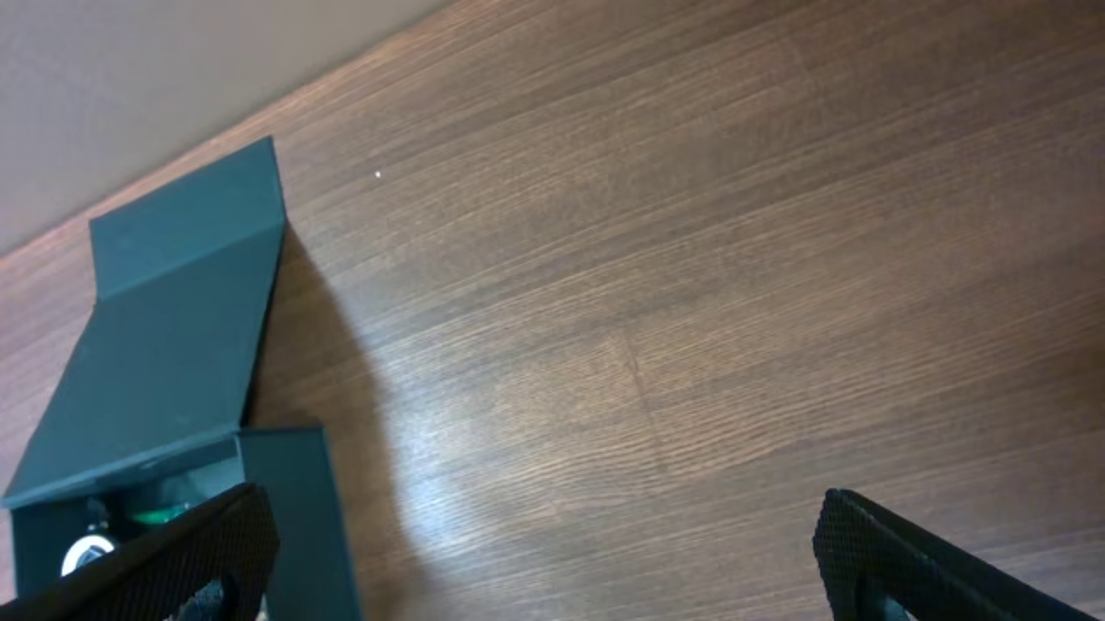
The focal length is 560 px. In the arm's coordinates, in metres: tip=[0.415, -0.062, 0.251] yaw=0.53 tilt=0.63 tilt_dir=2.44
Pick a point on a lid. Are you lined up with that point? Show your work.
Lid: pixel (151, 390)
Where the gripper would land, going straight down: (649, 431)
Error right in the image ≈ -0.334 m
Error up in the image ≈ 0.023 m
Image right, in the arm's axes = (cos(yaw), sin(yaw)) = (cos(0.53), sin(0.53)) = (0.863, 0.506)
Image up, in the arm's axes = (-sin(yaw), cos(yaw)) = (-0.506, 0.863)
Move = error right × image right + error up × image up = -0.334 × (0.863, 0.506) + 0.023 × (-0.506, 0.863) = (-0.300, -0.149) m
Goal = tip + move = (0.415, -0.062) + (-0.300, -0.149) = (0.115, -0.211) m
Length of the move = √((-0.300)² + (-0.149)²) = 0.335 m
Lined up (within 0.02 m)? 0.335 ≥ 0.02, so no
